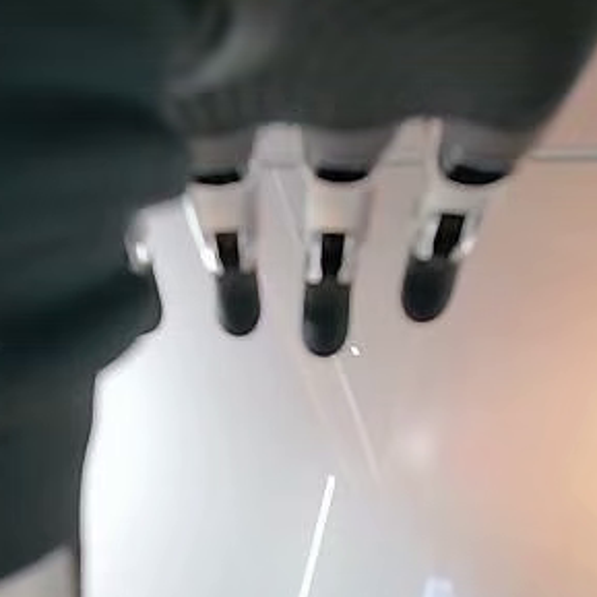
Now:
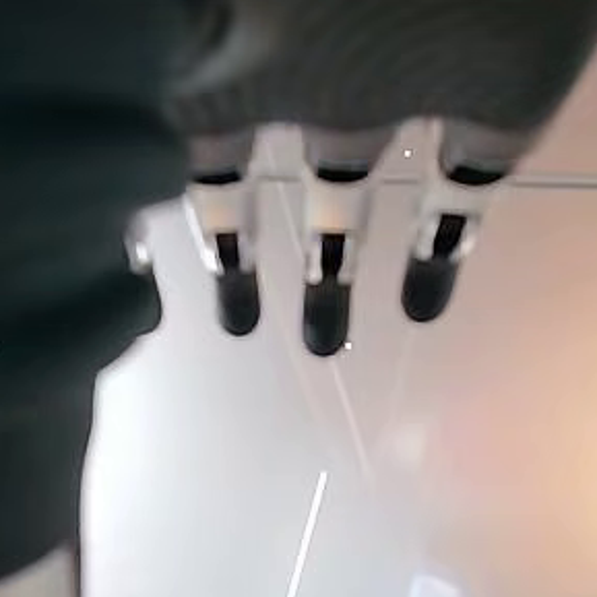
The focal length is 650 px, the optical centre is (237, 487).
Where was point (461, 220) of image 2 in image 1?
on the gripper
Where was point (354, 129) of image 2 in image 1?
on the gripper
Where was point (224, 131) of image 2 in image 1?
on the gripper
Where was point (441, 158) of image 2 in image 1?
on the gripper
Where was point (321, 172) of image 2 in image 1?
on the gripper
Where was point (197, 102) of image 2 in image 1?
on the gripper
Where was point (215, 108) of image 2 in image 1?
on the gripper
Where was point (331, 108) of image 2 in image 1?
on the gripper
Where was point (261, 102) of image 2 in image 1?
on the gripper
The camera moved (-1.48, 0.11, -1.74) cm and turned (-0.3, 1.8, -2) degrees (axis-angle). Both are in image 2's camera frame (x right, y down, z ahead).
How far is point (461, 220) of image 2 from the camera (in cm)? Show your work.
Match in image 1: it moves with the camera, so can't triangulate
Depth: about 15.1 cm
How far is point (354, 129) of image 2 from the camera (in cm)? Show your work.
Match in image 1: it moves with the camera, so can't triangulate
Depth: about 7.7 cm
